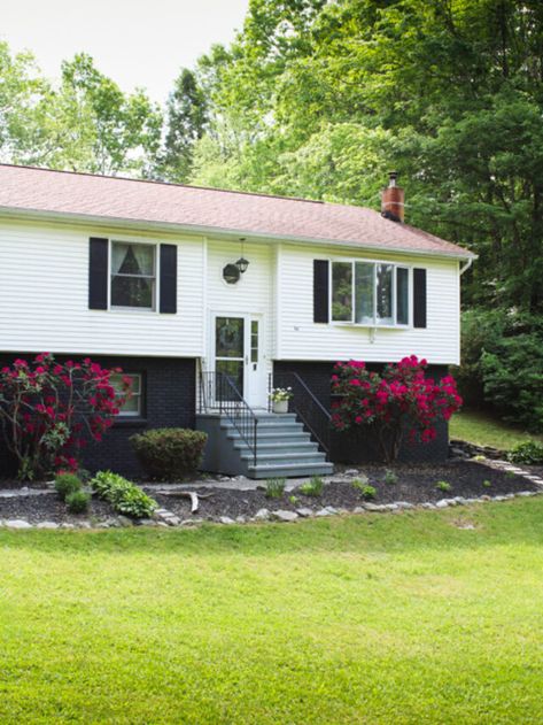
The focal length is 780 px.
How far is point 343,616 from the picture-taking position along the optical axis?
6.43 m

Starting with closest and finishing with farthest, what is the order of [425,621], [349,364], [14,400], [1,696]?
[1,696], [425,621], [14,400], [349,364]

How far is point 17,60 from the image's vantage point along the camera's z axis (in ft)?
117

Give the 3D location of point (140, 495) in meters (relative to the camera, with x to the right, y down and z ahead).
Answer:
(-1.63, 1.66, 9.74)

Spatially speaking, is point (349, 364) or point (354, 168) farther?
point (354, 168)

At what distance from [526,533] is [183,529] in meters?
4.53

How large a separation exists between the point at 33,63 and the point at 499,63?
22.4m

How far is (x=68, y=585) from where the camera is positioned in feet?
22.1

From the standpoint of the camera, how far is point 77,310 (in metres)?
13.4

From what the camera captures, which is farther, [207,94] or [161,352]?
[207,94]

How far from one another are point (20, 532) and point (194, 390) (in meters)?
6.35

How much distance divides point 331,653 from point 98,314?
9.17 m

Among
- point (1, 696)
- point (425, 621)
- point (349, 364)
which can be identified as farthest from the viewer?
point (349, 364)

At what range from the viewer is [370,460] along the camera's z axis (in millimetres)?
16000

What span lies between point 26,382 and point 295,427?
16.3ft

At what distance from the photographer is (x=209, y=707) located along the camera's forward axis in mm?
4602

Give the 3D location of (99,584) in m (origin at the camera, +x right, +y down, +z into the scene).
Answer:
(-1.51, 1.94, 6.85)

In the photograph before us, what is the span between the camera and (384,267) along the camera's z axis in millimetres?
16047

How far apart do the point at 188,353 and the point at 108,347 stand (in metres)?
1.47

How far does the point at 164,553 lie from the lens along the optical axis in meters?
8.11

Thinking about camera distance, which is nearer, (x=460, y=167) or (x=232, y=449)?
(x=232, y=449)

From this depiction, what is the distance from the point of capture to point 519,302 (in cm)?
2270

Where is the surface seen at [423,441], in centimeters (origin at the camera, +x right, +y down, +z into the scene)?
(306, 160, 1574)
